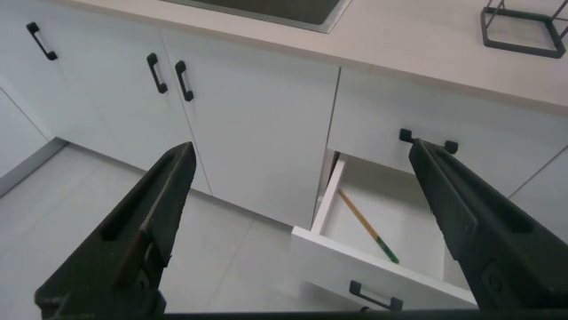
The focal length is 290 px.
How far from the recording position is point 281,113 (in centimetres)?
66.0

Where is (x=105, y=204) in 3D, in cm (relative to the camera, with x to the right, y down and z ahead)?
(-70.3, 17.4, 118.9)

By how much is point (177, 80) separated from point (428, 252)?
2.396 ft

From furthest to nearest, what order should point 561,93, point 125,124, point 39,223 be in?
point 39,223
point 125,124
point 561,93

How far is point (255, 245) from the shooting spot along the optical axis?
1.090 meters

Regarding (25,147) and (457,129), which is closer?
(457,129)

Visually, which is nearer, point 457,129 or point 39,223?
point 457,129

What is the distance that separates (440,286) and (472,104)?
310 millimetres

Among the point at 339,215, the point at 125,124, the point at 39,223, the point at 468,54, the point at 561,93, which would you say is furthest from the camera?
the point at 39,223

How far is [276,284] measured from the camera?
1009mm

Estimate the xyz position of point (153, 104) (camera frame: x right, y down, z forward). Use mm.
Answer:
(-347, -157, 817)

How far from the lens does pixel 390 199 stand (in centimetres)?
80.7

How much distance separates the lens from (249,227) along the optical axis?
3.720 feet

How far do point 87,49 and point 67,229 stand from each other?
733mm

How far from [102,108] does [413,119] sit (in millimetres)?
911

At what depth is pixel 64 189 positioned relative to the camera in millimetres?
1229

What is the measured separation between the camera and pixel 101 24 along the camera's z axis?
2.193 feet

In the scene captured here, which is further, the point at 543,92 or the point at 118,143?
the point at 118,143

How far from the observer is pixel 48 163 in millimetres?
1305

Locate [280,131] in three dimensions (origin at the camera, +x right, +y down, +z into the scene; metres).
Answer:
(0.003, -0.072, 0.704)

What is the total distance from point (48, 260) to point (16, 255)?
121mm

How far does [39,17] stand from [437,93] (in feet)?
3.043

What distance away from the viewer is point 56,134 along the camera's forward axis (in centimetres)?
123.9
